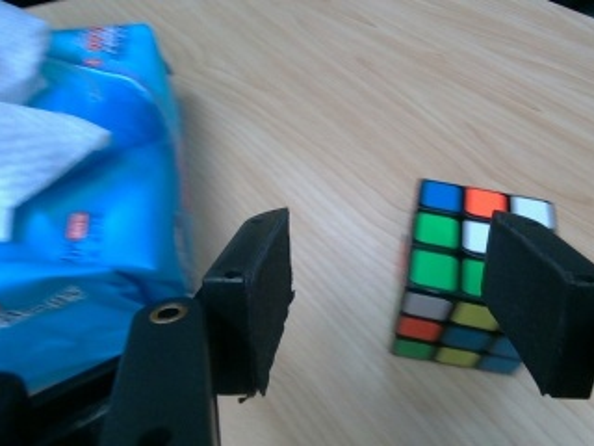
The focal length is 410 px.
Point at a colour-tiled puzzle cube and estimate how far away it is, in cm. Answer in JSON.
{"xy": [448, 333], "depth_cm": 15.4}
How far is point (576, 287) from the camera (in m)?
0.069
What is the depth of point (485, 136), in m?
0.282
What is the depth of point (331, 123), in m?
0.286
